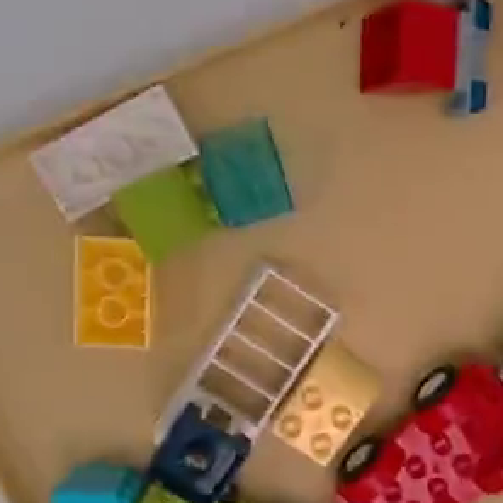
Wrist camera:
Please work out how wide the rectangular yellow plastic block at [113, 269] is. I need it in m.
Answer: 0.032
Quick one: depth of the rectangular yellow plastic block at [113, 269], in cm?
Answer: 29.1
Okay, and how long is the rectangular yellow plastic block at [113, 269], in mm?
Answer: 47
